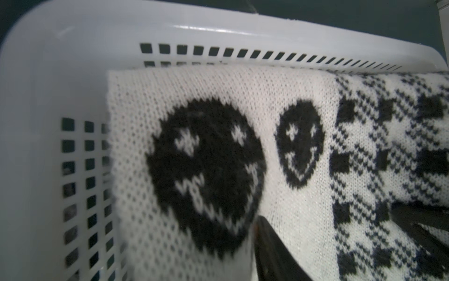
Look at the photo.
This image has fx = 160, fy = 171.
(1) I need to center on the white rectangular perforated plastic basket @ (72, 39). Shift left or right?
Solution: Going by the photo, left.
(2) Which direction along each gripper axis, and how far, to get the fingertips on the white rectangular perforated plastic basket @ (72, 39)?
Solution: You'd move 2.8 in left, 3.7 in up and 0.9 in forward.
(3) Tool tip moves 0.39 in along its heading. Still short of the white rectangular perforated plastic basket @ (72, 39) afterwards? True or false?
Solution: true
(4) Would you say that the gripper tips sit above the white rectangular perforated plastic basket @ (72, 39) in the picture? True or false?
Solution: False.
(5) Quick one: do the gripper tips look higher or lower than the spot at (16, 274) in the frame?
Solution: The gripper tips are higher in the frame.
